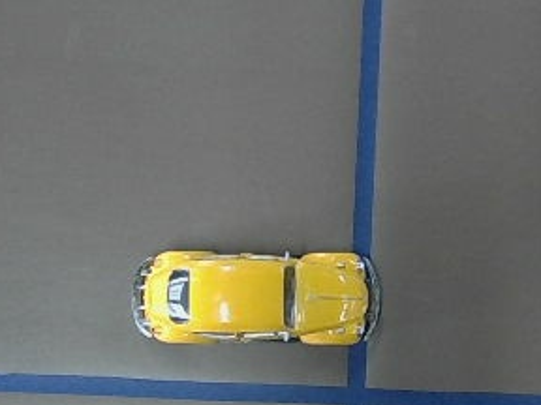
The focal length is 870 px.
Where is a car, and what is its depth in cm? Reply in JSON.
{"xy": [192, 295], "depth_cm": 42.7}
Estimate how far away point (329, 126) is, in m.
0.47
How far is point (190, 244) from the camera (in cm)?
46.8
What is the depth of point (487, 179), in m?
0.47
